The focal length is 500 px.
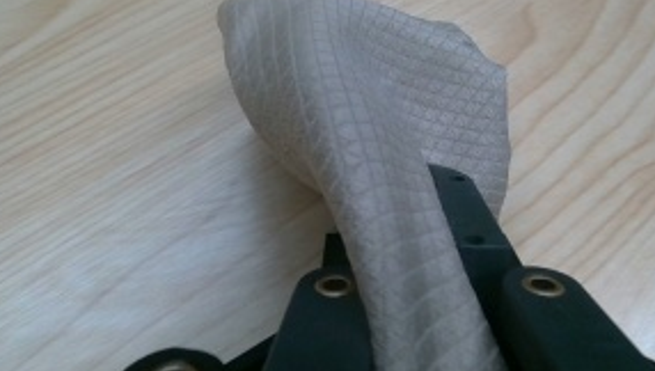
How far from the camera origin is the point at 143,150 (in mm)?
146

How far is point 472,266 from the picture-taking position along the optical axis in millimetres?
81

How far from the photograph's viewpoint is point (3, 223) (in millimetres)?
133

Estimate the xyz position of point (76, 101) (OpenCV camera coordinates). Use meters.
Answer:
(-0.074, -0.025, 0.151)

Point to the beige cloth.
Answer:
(379, 111)

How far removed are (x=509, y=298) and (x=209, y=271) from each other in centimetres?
8.4

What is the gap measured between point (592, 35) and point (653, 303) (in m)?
0.10

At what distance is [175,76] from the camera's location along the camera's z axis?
158 millimetres

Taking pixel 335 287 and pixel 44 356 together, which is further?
pixel 44 356

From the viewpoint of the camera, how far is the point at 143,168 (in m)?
0.14

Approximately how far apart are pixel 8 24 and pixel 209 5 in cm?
6.2

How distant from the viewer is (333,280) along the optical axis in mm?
79

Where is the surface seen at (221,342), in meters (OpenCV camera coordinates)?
(-0.026, 0.038, 0.124)

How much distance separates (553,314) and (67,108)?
0.14 meters

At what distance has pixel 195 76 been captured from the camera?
15.9 cm

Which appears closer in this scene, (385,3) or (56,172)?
(56,172)

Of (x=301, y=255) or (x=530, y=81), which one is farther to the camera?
(x=530, y=81)

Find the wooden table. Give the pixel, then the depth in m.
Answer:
[46, 133], 0.146 m

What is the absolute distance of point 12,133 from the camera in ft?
0.48
